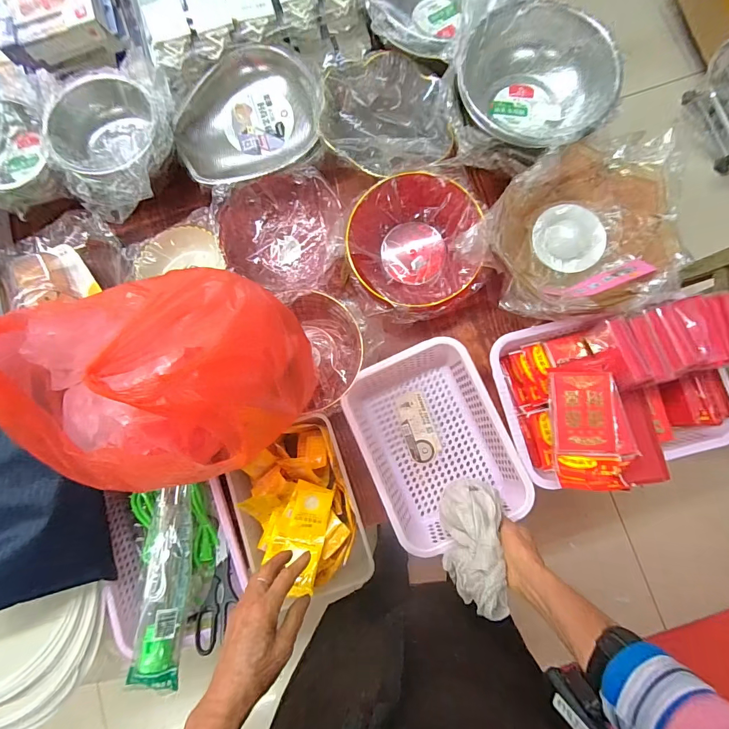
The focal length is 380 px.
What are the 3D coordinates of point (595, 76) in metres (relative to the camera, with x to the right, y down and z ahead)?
(0.383, -0.479, 0.624)

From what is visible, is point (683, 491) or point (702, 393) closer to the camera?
point (702, 393)

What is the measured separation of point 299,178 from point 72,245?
453mm

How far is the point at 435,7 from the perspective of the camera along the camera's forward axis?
765 mm

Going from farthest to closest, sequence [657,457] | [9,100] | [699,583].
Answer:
[699,583] > [9,100] > [657,457]

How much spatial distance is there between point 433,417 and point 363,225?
1.216ft

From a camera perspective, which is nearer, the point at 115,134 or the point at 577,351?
the point at 577,351

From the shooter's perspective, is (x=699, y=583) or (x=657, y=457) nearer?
(x=657, y=457)

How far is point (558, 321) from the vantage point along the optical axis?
592 mm

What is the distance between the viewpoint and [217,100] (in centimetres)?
72.9

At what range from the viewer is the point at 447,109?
2.056 feet

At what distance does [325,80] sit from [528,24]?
35.7cm

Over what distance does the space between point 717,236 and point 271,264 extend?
1.592m

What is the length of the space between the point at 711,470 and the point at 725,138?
3.487ft

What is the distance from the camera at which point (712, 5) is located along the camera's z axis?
118.2 cm

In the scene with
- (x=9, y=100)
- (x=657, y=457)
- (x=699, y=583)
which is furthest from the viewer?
(x=699, y=583)

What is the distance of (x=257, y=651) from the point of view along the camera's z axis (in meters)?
0.349

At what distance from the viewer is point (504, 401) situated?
0.610m

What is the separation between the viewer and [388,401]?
27.29 inches

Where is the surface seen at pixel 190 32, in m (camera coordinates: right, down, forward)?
(-0.317, -0.604, 0.682)

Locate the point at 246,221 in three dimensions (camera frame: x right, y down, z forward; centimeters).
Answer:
(-23.1, -27.8, 73.1)

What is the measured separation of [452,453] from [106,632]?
64.2cm

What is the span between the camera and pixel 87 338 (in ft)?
1.570
